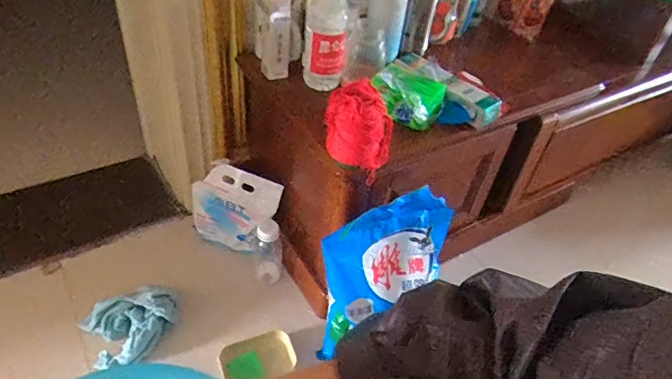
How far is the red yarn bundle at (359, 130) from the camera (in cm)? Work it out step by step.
Endpoints: (366, 77), (366, 182)
True span ~ 14.9 cm
Apparent span = 182 - 77 = 105 px
Focal length ~ 490 px
Distance from the camera = focal length * true span / apparent span = 490 * 14.9 / 105 = 69.5 cm
